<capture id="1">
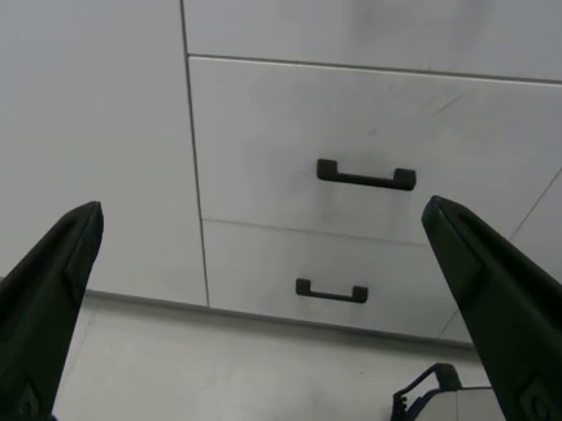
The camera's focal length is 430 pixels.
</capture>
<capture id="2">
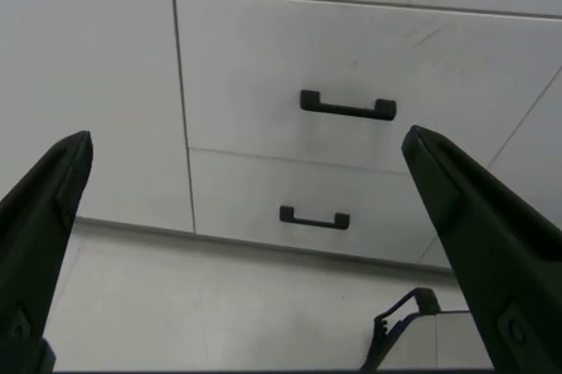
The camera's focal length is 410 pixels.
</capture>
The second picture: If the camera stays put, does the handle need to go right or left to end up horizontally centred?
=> Left
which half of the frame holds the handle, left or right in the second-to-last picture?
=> Right
